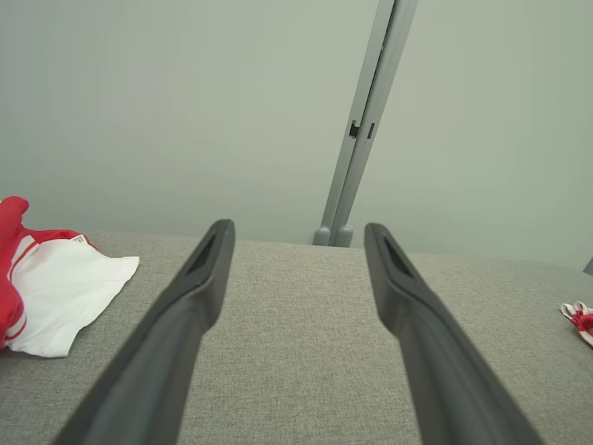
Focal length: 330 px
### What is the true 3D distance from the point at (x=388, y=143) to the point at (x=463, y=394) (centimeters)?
69.6 cm

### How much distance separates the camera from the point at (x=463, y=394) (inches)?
2.4 in

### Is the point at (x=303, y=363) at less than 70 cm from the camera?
Yes

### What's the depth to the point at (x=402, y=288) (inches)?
3.3 in

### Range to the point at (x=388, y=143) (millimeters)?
707 mm

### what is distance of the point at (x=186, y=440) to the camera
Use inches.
7.9 in

